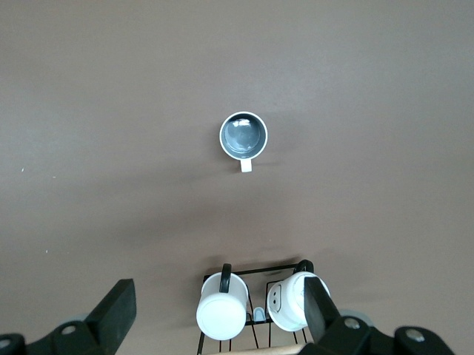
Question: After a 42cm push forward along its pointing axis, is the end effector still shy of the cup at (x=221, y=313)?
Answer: no

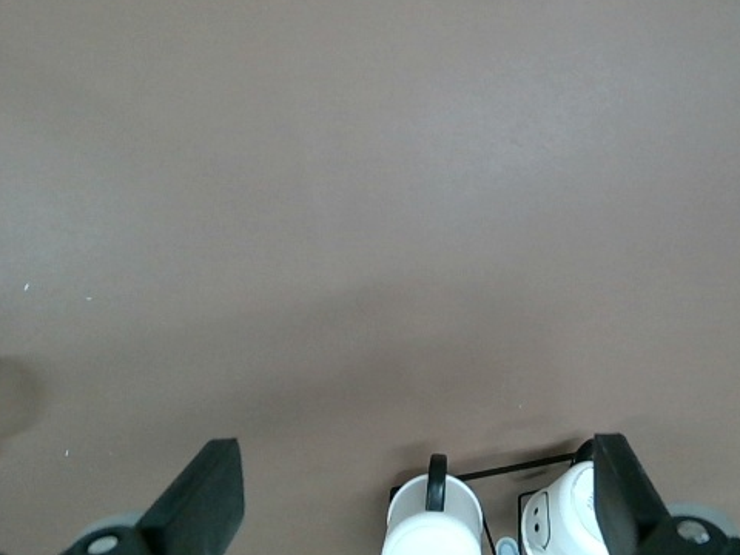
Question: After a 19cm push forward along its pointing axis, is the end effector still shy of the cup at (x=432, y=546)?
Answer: yes

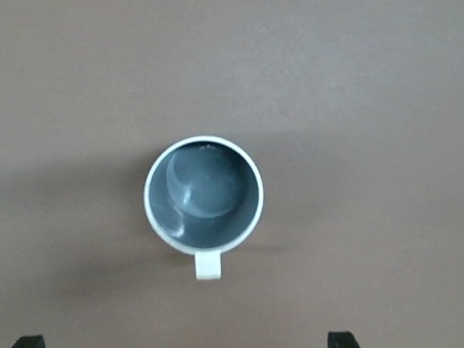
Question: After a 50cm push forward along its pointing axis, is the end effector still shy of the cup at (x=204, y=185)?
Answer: no

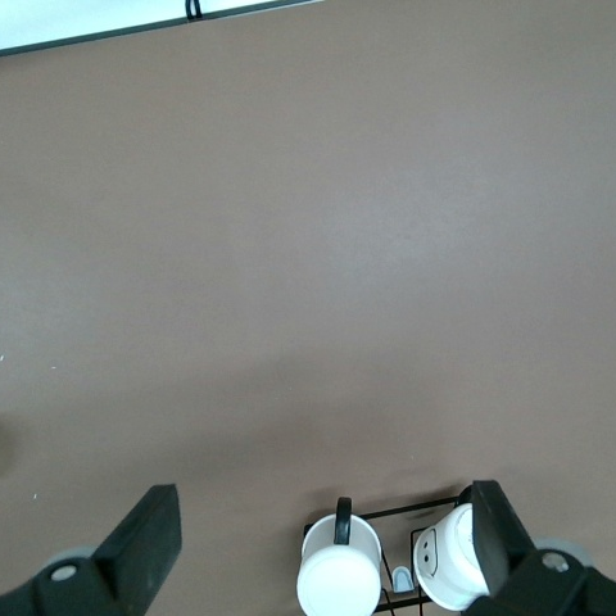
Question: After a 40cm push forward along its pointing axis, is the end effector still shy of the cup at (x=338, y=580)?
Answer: no

